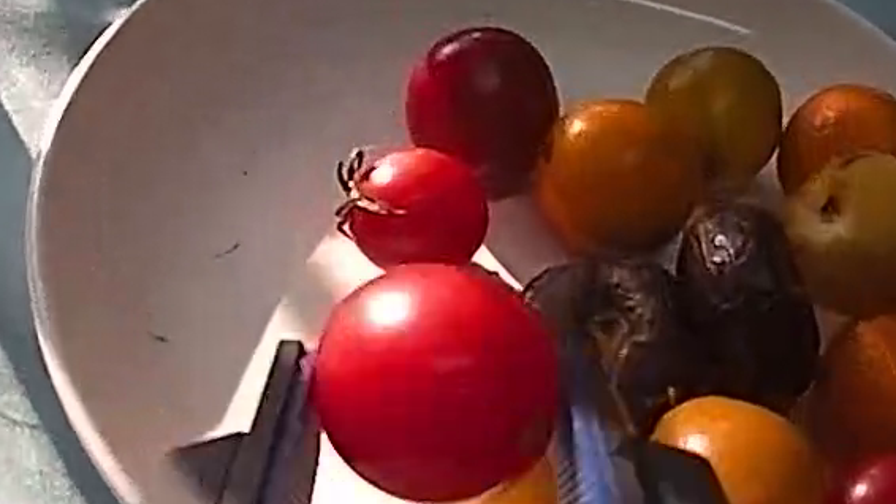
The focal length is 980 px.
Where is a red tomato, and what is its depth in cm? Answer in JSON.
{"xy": [434, 389], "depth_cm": 10.6}
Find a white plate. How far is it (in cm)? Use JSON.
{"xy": [179, 238], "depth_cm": 22.2}
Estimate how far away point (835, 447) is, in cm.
18.5
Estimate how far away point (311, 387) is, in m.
0.112
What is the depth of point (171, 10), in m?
0.252
